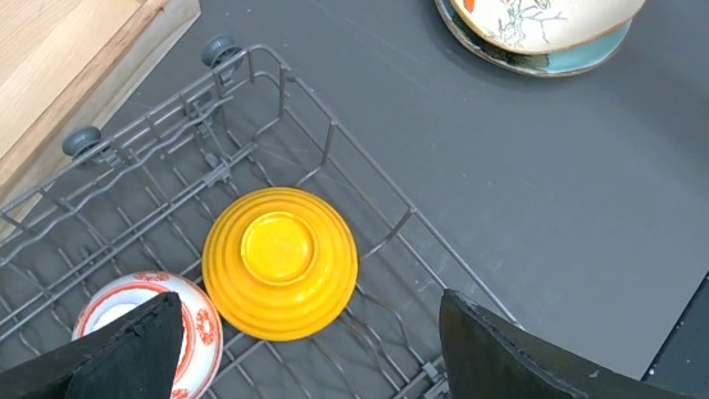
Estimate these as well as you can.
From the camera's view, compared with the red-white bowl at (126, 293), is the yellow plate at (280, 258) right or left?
right
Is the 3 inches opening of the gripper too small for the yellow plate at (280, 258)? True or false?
true
